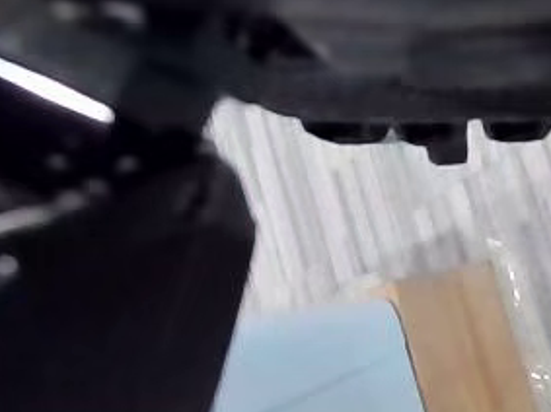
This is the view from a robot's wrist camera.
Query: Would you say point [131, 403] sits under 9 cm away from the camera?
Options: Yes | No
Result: Yes
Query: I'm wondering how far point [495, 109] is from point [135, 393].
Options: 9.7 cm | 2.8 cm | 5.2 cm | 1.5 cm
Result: 5.2 cm
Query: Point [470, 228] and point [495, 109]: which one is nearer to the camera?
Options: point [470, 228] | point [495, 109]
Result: point [495, 109]
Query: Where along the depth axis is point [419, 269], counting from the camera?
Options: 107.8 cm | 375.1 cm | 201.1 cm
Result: 107.8 cm
